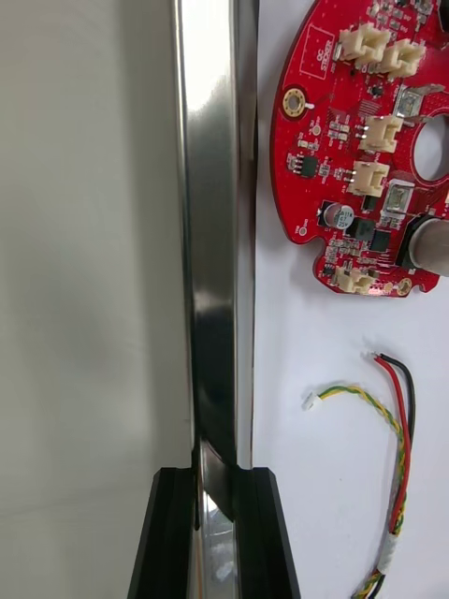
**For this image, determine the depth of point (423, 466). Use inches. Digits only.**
6.3

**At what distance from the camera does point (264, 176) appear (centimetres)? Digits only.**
10.6

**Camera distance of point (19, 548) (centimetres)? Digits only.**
12.9

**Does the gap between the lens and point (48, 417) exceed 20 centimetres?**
Nope.

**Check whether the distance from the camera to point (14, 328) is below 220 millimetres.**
Yep.

